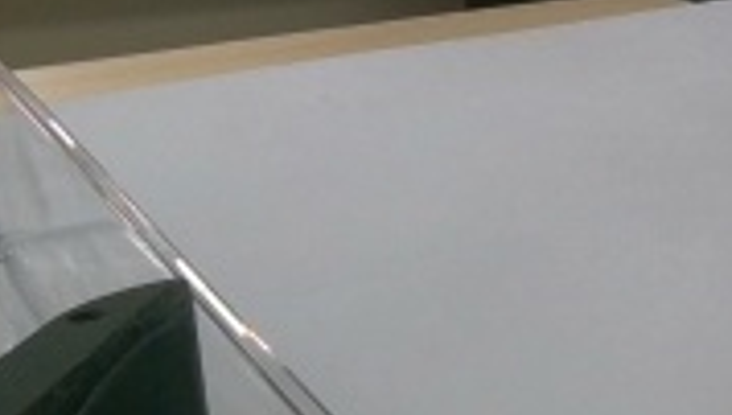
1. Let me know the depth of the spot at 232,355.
~5.9 in
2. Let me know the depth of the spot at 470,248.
~12.4 in
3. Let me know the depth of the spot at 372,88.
~17.5 in
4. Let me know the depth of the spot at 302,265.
~12.0 in
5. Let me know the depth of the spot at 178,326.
~3.2 in
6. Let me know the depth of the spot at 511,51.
~19.8 in
